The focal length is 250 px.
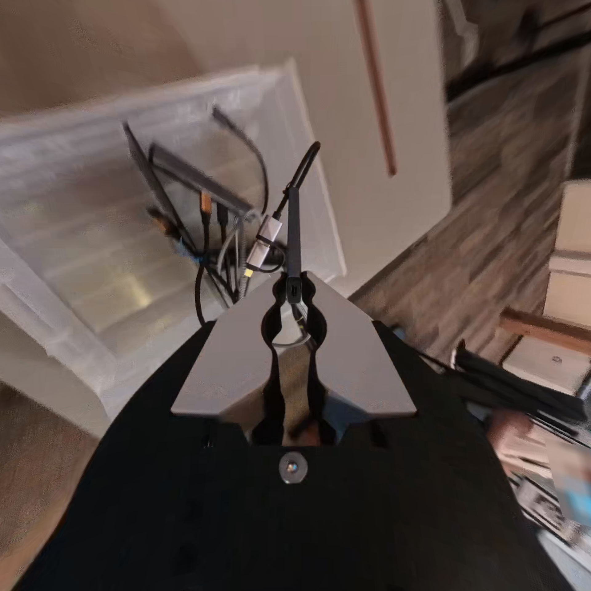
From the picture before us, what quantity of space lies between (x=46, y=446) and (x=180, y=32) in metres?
1.281

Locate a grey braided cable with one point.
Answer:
(303, 309)

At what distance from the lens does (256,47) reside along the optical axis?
0.923 feet

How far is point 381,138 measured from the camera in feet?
1.345

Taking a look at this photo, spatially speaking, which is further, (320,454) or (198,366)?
(198,366)

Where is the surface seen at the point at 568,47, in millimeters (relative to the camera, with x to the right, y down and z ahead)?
(1271, -1151, 1152)

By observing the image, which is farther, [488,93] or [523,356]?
[523,356]

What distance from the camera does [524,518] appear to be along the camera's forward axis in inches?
1.89

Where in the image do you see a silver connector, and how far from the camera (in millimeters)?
(264, 243), 187 millimeters

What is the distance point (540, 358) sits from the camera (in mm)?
3271

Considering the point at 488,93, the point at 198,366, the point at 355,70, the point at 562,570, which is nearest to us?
the point at 198,366

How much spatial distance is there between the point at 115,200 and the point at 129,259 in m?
0.061

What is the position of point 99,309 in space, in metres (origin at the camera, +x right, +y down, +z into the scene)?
(-0.212, 0.015, 0.268)

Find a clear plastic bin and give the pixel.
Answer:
(96, 223)

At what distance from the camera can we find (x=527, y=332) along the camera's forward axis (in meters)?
2.731

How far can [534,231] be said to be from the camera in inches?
107.84

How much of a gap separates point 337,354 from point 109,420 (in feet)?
1.178

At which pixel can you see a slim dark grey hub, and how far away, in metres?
(293, 230), 0.152 metres

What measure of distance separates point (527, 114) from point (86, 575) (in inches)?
121.81

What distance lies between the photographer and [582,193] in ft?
8.993

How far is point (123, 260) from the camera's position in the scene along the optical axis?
0.268 m
